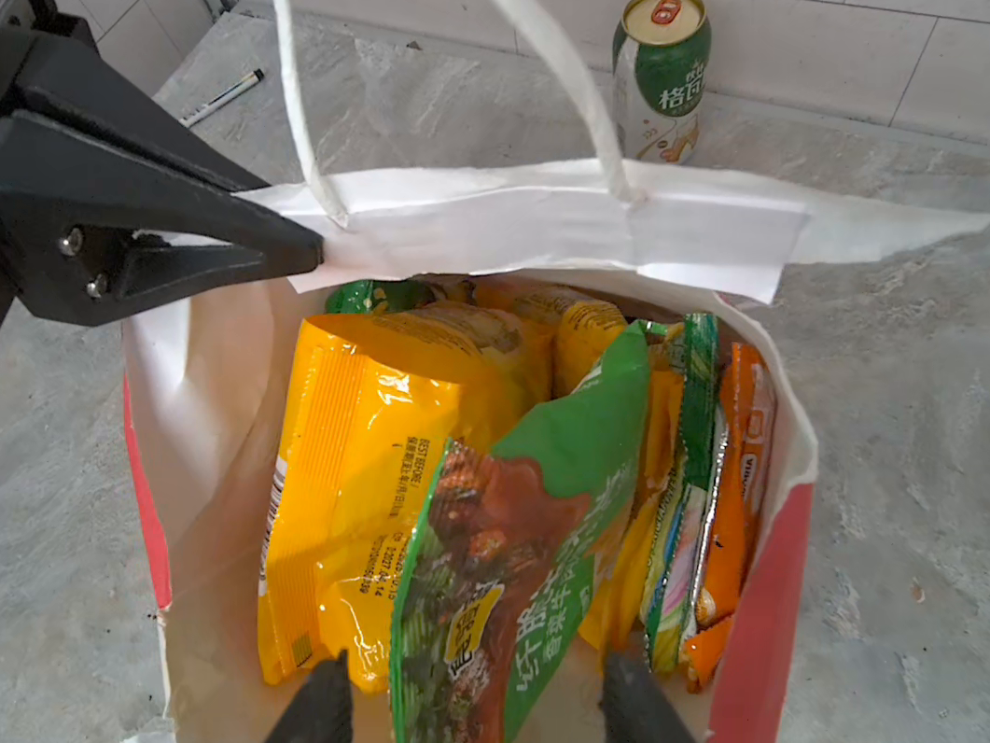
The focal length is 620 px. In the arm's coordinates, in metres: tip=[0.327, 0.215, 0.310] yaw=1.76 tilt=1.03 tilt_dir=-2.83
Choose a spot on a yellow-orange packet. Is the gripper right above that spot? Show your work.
Yellow-orange packet: at (403, 382)
Going straight down, the gripper lands at: (579, 733)
Offset right in the image ≈ -0.037 m
Offset up in the image ≈ 0.091 m
Image right, in the arm's axes = (cos(yaw), sin(yaw)) = (cos(1.76), sin(1.76)) = (-0.188, 0.982)
Image up, in the arm's axes = (-sin(yaw), cos(yaw)) = (-0.982, -0.188)
Move = offset right * image right + offset up * image up = -0.037 * (-0.188, 0.982) + 0.091 * (-0.982, -0.188) = (-0.082, -0.053) m
New position = tip + move = (0.327, 0.215) + (-0.082, -0.053) = (0.245, 0.162) m
Length of the move = sqrt((-0.082)^2 + (-0.053)^2) = 0.098 m
Lined up (within 0.02 m)? 0.098 >= 0.02, so no
